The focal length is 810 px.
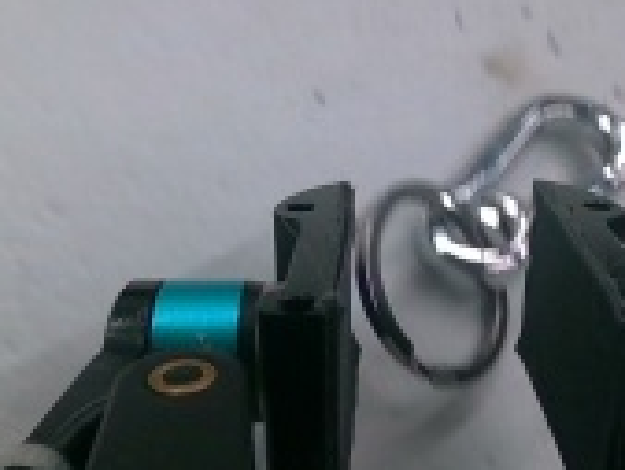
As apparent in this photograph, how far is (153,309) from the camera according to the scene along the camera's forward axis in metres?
0.082

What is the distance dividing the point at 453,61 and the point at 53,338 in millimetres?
89

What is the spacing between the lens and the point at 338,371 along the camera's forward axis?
7.4cm

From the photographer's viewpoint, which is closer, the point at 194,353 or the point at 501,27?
the point at 194,353

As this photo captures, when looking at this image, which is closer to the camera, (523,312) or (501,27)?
(523,312)

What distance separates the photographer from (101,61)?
133mm

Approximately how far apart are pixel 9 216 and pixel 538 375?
0.248 ft

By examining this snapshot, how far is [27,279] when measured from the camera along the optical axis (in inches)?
4.37

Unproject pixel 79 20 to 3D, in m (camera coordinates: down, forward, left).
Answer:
(-0.035, 0.136, 0.038)

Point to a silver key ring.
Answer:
(427, 294)

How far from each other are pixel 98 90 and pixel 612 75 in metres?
0.101

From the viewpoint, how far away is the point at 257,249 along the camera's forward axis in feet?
0.398

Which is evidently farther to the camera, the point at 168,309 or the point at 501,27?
the point at 501,27

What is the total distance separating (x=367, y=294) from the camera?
121 mm

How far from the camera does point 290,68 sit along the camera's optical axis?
0.464 feet

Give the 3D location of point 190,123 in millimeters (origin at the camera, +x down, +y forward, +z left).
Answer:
(-18, 130, 19)

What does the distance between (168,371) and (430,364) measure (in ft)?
0.184

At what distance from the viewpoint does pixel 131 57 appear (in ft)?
0.441
